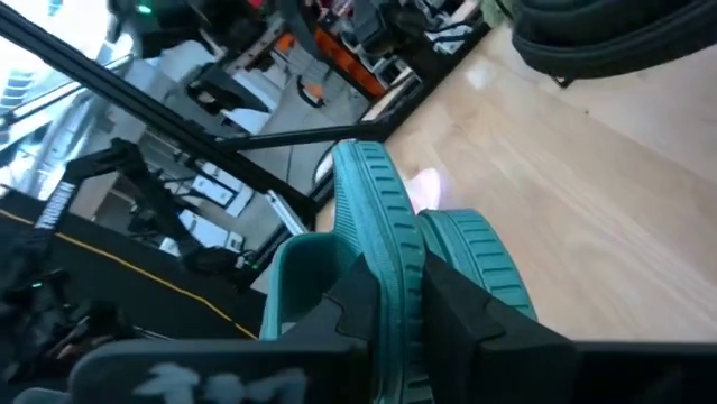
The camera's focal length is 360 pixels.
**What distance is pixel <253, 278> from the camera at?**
32.7 inches

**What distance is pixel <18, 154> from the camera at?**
138.0 inches

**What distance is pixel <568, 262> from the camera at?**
11.1 inches

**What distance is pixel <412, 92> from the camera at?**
25.0 inches

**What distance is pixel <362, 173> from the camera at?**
4.3 inches

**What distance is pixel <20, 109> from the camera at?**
130.1 inches

